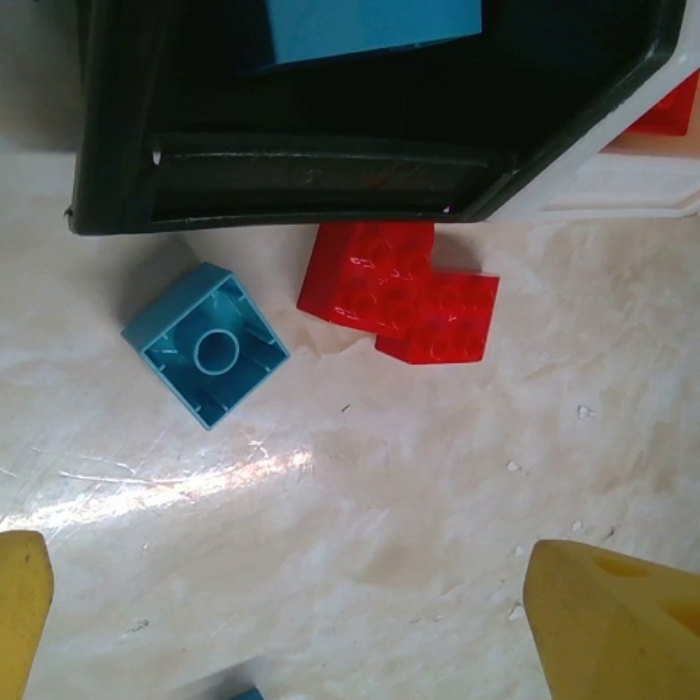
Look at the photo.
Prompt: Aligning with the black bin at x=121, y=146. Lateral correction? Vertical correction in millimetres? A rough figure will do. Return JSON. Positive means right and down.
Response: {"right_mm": -32, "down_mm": -60}

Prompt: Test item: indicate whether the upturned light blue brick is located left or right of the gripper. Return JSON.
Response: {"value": "left"}

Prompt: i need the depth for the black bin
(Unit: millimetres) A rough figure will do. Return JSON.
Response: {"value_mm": 106}

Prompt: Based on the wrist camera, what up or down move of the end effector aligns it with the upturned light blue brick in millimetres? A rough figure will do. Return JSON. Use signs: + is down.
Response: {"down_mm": -5}

